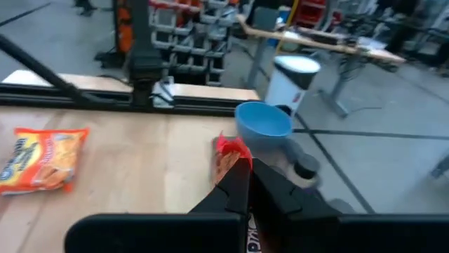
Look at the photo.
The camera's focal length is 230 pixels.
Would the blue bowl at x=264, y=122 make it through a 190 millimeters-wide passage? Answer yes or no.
yes
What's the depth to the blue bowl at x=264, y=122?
approximately 62.4 centimeters
